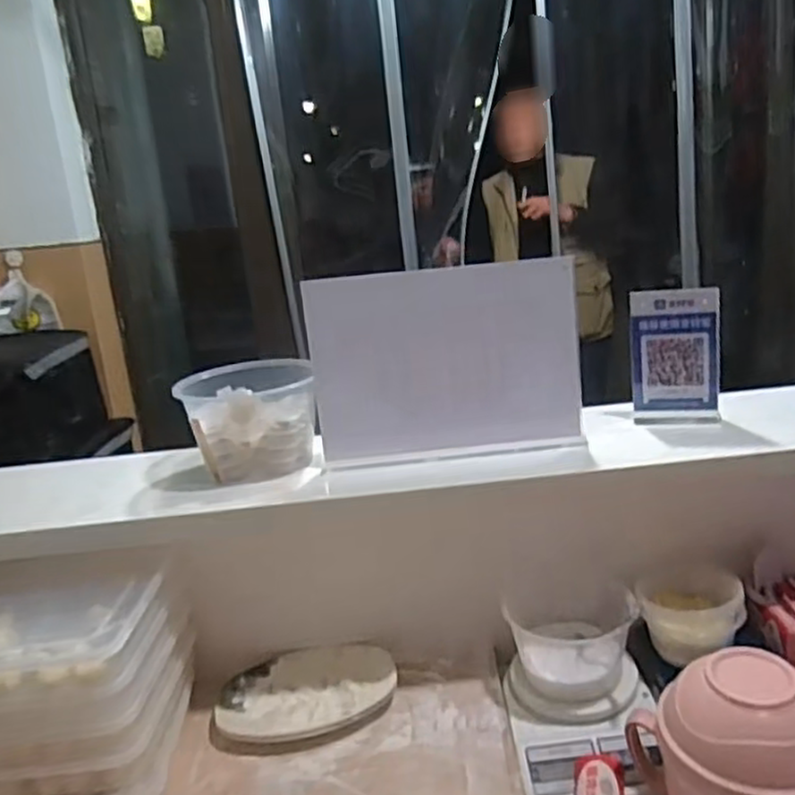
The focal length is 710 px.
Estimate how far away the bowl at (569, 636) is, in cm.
80.8
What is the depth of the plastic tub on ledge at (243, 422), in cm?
85.6
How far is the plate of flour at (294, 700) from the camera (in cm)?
82.8
